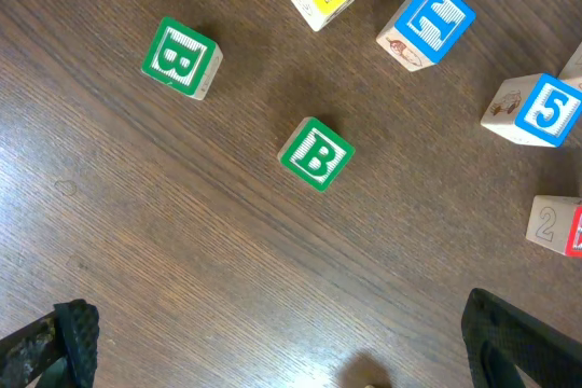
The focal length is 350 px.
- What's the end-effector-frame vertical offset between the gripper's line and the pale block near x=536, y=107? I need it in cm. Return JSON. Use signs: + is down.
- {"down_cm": -3.3}
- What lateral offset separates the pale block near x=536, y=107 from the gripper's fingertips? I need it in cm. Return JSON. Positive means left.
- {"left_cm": -14.1}
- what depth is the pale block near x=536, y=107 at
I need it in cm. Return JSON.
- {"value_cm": 18.3}
